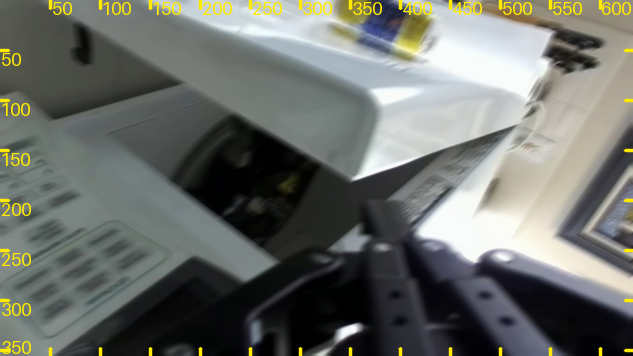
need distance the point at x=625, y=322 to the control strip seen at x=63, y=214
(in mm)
I'd say 253 mm.
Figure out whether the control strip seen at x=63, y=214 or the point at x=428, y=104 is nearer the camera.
Closer: the point at x=428, y=104
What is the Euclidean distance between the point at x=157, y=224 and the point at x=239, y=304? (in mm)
Estimated: 159 mm.
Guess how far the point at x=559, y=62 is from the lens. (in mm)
Around 1069 mm.
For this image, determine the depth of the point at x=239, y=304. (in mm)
98 mm or so.
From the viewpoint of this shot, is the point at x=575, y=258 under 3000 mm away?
yes
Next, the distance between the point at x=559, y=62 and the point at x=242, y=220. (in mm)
Around 954 mm.
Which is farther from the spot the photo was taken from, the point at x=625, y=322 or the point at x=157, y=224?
The point at x=157, y=224, it's more distant.
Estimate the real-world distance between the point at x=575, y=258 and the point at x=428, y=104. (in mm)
Roughly 1342 mm in a straight line.
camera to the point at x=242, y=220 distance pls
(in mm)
It's about 485 mm away.
